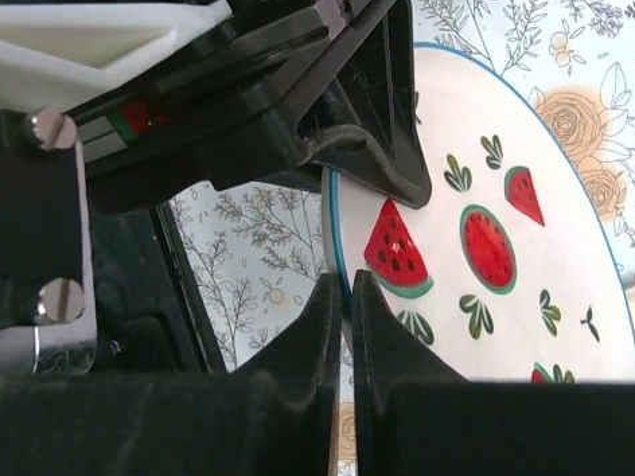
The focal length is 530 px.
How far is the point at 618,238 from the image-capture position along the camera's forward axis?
0.29 meters

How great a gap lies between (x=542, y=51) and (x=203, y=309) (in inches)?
9.86

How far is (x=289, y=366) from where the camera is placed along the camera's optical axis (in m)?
0.08

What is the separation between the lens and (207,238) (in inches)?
12.83

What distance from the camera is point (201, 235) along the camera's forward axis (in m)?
0.33

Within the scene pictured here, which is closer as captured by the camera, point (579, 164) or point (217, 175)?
point (217, 175)

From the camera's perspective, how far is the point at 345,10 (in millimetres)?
124

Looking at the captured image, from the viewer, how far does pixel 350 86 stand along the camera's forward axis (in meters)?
0.15

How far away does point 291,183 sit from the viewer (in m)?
0.17

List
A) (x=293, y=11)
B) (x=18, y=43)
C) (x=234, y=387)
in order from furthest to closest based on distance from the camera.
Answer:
(x=293, y=11) > (x=18, y=43) > (x=234, y=387)

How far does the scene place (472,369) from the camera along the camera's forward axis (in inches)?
7.35

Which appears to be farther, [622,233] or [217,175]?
[622,233]

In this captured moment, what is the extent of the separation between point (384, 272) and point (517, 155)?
13.8 centimetres

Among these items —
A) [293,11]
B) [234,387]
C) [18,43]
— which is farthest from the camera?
[293,11]

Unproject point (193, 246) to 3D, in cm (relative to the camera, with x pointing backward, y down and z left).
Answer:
(-32.8, 0.5, 7.5)

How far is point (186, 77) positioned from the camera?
96 mm

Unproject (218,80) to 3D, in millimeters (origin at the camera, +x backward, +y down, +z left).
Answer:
(-95, -28, 18)

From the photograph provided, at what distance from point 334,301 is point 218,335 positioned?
0.23 meters

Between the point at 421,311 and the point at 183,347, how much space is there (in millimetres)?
204

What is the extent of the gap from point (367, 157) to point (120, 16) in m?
0.08

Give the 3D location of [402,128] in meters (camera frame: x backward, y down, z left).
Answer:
(-0.184, -0.039, -0.030)

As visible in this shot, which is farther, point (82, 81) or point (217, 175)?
point (217, 175)

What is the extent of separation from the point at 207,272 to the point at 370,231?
0.18 m
